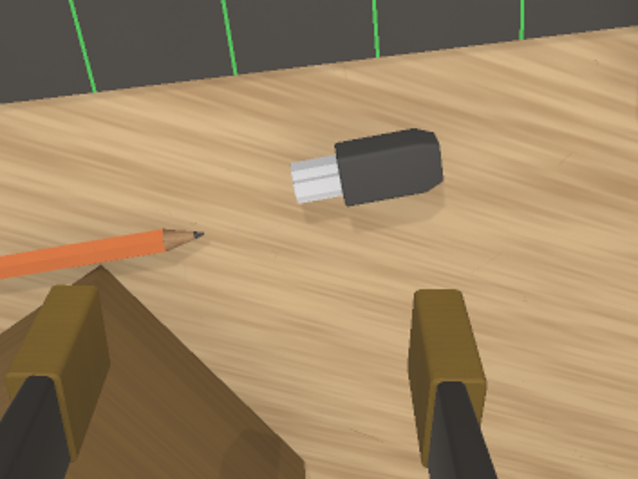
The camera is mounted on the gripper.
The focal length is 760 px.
(1) What's the z-distance of the plug at (371,169) from the camera in cm? A rough figure will do. Digits only.
Solution: 24
(2) Depth to the pencil at (51,259), please. Answer in cm. A rough figure will do. Digits only.
Solution: 25
(3) distance from camera to the spot at (338,257) in cm? A rough figure will do. Digits only.
Solution: 27
(4) How distant is the plug at (371,169) from the pencil at (51,259) in cm? A rough figure will do. Digits only.
Solution: 11
(5) Could you estimate how far the spot at (543,460) is from the camera in cm? A rough figure will do. Digits only.
Solution: 32
(6) Measure the straight-line distance from the spot at (252,347) to the spot at (338,257). Answer in cm. A rough figure will do. Digits only.
Solution: 5
(7) camera to the spot at (252,469) distance pls
Answer in cm. A rough figure will do. Digits only.
Solution: 28
